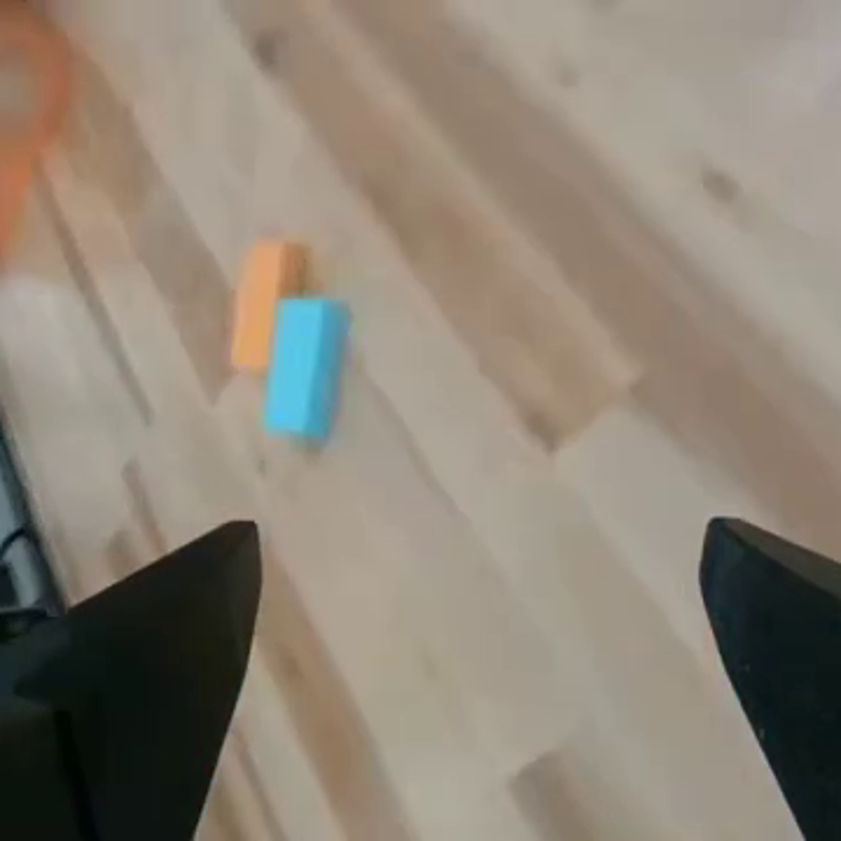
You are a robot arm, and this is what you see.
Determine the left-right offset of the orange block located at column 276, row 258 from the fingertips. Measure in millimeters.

Left: 73 millimeters.

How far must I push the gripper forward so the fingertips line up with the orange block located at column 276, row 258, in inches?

10.2 inches.

